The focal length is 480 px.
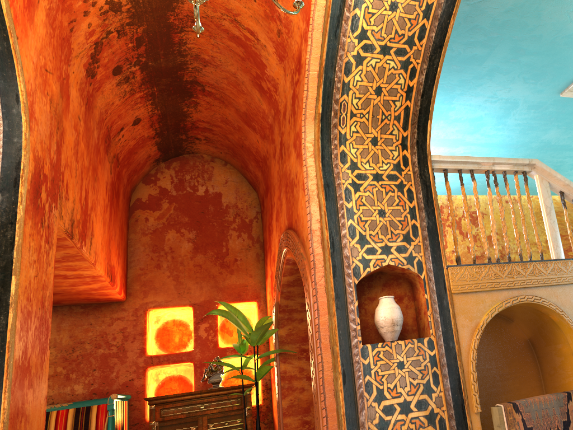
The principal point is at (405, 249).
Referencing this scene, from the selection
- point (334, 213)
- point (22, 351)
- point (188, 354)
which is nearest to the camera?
point (22, 351)

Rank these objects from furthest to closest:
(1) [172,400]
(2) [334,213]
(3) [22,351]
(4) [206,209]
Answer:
(4) [206,209] → (1) [172,400] → (2) [334,213] → (3) [22,351]

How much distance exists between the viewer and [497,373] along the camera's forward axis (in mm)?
5094

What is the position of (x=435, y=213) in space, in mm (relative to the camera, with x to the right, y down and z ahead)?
(315, -339, 4476)

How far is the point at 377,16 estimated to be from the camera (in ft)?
12.8

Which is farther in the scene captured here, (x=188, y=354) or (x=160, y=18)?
(x=188, y=354)

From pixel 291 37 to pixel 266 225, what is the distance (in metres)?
3.55

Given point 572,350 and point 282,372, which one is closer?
point 572,350

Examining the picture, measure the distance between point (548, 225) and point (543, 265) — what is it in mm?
526

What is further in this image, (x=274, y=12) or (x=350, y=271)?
(x=274, y=12)

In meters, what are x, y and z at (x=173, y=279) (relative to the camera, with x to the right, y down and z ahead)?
(-3.62, 0.48, 7.58)

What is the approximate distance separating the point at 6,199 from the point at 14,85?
31.7 inches

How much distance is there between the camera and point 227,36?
5543 mm

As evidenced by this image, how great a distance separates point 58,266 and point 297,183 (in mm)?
2783

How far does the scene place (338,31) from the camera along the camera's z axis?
3.89 metres

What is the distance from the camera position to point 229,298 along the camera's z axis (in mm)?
7799

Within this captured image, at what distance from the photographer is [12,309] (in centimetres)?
313

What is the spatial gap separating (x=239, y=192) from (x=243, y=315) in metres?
2.58

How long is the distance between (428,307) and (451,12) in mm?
2535

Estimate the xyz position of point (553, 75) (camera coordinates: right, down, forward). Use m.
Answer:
(1.89, -2.20, 6.03)

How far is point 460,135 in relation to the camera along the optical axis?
726 cm

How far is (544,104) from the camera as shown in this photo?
6715 millimetres

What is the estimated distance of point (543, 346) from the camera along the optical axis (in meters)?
5.16
